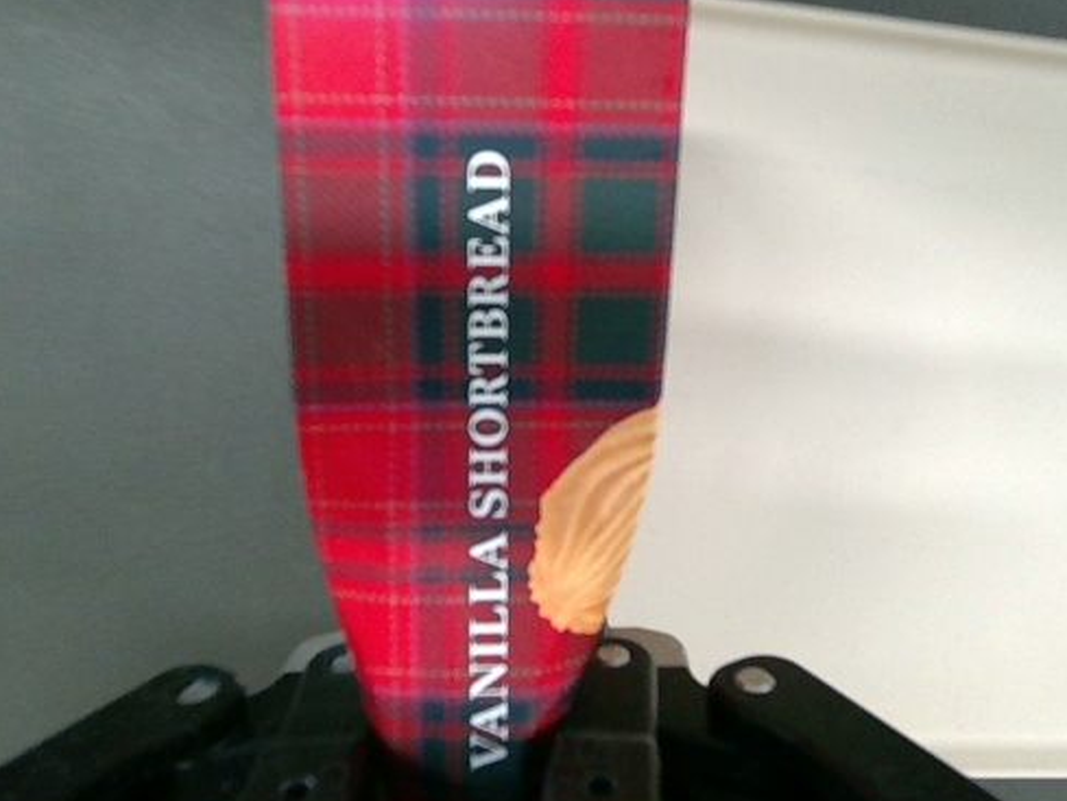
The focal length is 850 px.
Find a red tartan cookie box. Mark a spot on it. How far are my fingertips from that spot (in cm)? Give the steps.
Where the fingertips would meet: pixel (493, 583), depth ≈ 16.3 cm
Red tartan cookie box: pixel (478, 55), depth ≈ 7.8 cm
Ahead = object depth − fingertip depth = 7.8 − 16.3 = -8.5 cm
Right of the fingertips ≈ 0.5 cm
Down from the fingertips ≈ -7.6 cm
Straight-line distance = √(ahead² + right² + down²) = √((-8.5)² + 0.5² + (-7.6)²) = 11.4 cm
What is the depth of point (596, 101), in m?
0.079
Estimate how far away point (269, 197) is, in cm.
27.4
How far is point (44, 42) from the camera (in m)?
0.260
